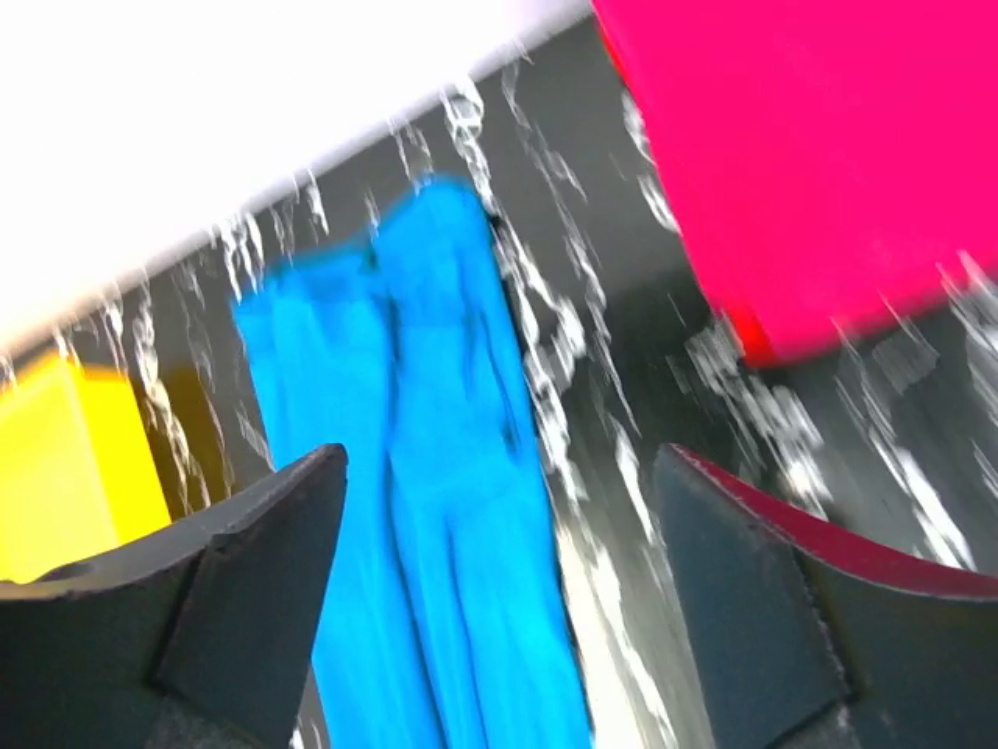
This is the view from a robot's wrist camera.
the blue cloth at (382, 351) forward distance from tips along the tool axis ... 7.9 in
the blue cloth horizontal side vs hand ... left
